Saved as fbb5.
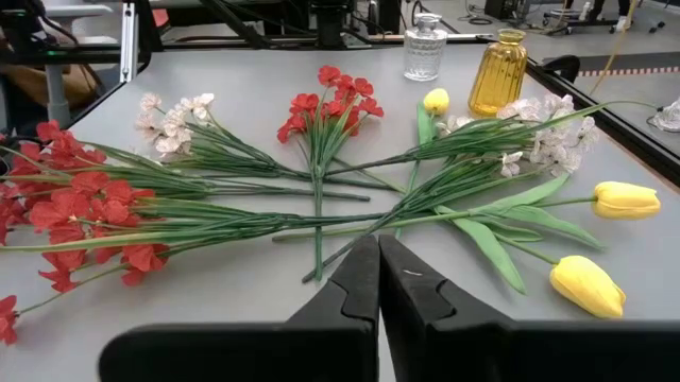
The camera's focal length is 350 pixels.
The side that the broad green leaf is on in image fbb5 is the right.
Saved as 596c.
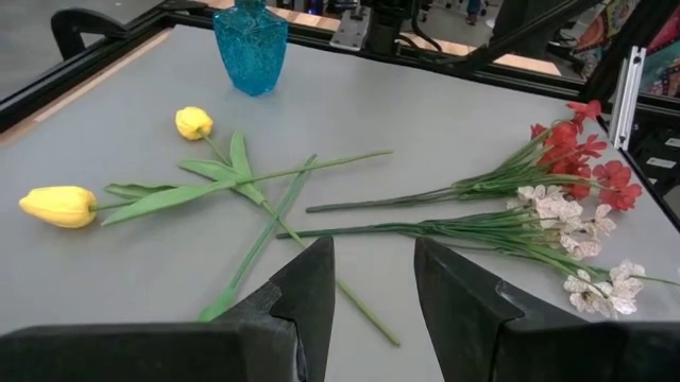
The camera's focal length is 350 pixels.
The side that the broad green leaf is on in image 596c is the left.
